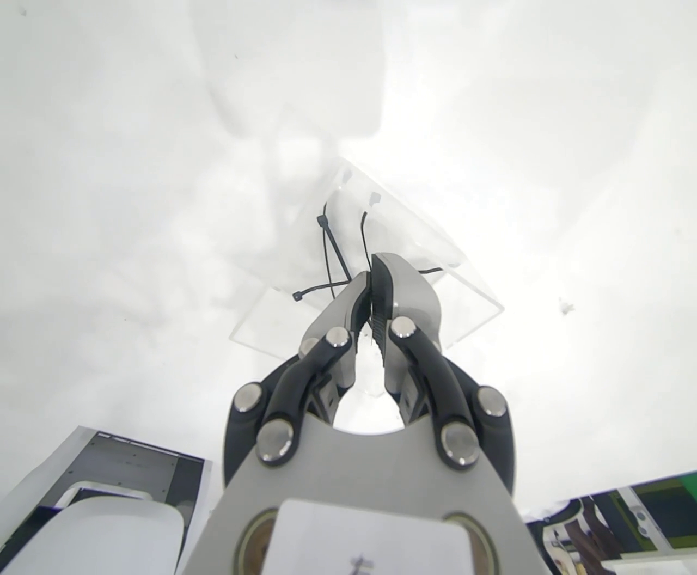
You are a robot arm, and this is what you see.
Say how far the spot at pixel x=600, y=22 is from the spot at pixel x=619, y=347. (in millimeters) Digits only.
215
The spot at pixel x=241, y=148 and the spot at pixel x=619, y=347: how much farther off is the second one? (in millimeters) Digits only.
83
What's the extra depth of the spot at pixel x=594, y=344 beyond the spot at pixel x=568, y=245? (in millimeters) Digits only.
49
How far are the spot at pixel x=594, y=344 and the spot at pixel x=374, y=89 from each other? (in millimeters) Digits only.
236
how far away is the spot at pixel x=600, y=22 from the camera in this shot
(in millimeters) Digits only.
87
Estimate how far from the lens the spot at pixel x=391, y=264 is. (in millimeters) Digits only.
114
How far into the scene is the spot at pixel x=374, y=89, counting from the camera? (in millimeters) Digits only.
97
